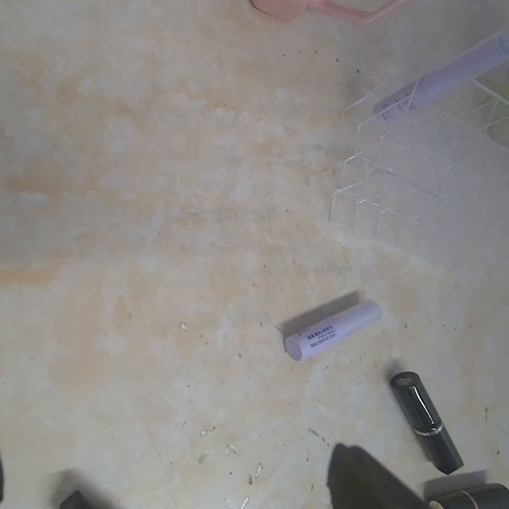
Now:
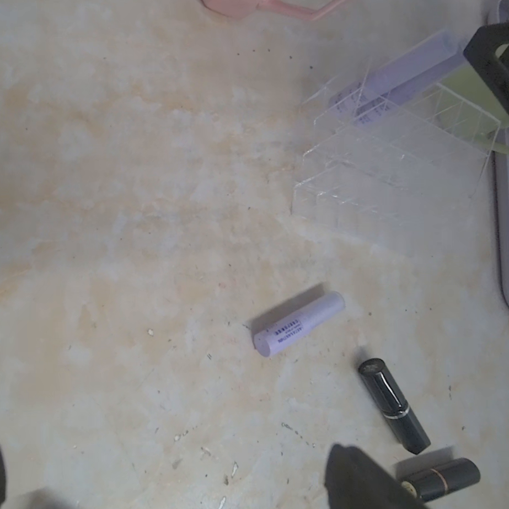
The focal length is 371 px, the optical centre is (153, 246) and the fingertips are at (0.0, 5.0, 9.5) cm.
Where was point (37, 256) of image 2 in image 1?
[79, 244]
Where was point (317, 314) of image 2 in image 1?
[351, 321]
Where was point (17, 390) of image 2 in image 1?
[54, 371]
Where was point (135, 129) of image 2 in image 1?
[178, 125]
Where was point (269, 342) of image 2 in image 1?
[301, 346]
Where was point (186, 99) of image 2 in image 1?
[229, 98]
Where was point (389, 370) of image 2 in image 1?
[423, 385]
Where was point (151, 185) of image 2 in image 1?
[191, 181]
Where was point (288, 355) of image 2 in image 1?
[319, 361]
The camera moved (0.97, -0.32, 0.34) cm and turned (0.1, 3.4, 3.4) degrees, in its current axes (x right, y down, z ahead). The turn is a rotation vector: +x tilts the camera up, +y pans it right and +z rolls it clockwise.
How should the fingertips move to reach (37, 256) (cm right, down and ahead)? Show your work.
Match in image 1: (79, 244)
Lens distortion: small
Without the rotation = (79, 244) rotated by (-0.1, -3.4, -3.4) degrees = (56, 250)
Shift in x = 56 - 37 = 19 px
Pixels from centre = 56 - 153 = -97 px
Depth = (focal length · move right - pixels from centre · move ahead) / shift = (371 · 0.97 - (-97) · 0.34) / 19 = (359.87 - (-32.98)) / 19 = 392.85 / 19 = 20.7 cm
Right of the camera = (x - centre x) · depth / focal length = (37 - 153) · 20.7 / 371 = -6.5 cm
Down from the camera = (y - centre y) · depth / focal length = (256 - 246) · 20.7 / 371 = 0.6 cm
From the fingertips = (right, down, depth) - fingertips = (-6.5, 0.6, 20.7) - (0.0, 5.0, 9.5) = (-6.5, -4.4, 11.2) cm
If I closed now, would that point be between the fingertips? no
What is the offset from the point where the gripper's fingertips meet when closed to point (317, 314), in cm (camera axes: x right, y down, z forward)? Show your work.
Match in image 1: (351, 321)
Lens distortion: small
Without the rotation = (351, 321) rotated by (-0.1, -3.4, -3.4) degrees = (328, 309)
Shift in x = 328 - 317 = 11 px
Pixels from centre = 328 - 153 = 175 px
Depth = (focal length · move right - pixels from centre · move ahead) / shift = (371 · 0.97 - 175 · 0.34) / 11 = (359.87 - 59.5) / 11 = 300.37 / 11 = 27.3 cm
Right of the camera ≈ 12.0 cm
Down from the camera ≈ 4.6 cm
From the fingertips = (right, down, depth) - fingertips = (12.0, 4.6, 27.3) - (0.0, 5.0, 9.5) = (12.0, -0.4, 17.8) cm
If I closed now, would that point be between the fingertips? no
